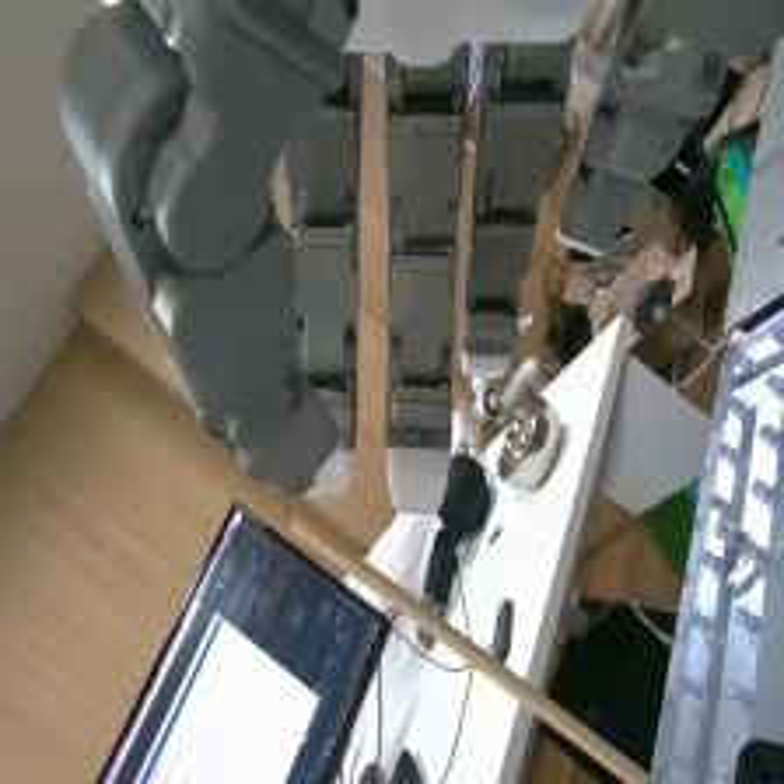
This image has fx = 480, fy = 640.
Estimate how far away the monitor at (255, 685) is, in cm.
77.2
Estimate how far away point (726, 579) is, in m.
0.232
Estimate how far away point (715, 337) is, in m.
1.769
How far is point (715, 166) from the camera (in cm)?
181.0
